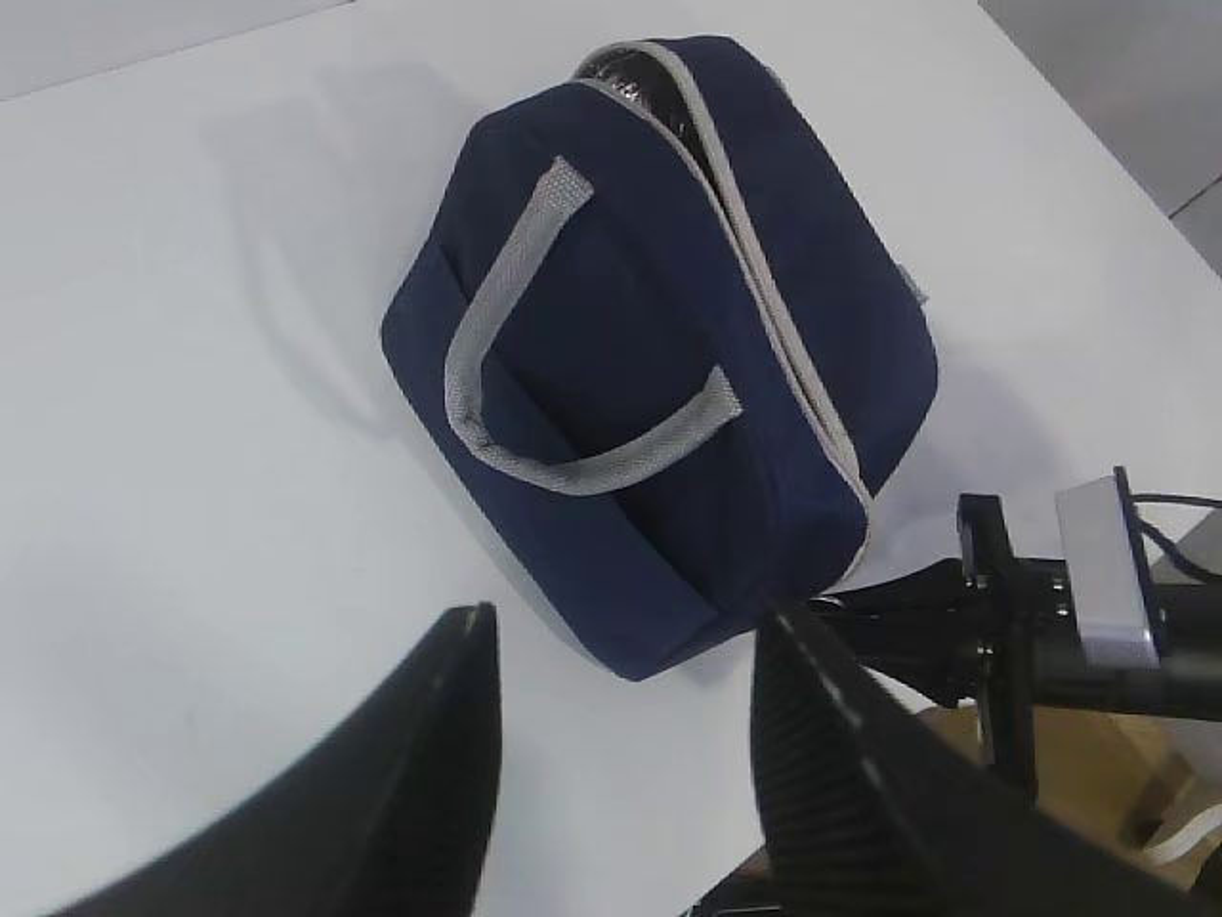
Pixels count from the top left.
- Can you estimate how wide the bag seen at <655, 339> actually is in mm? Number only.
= 233
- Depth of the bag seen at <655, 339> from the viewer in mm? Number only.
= 356
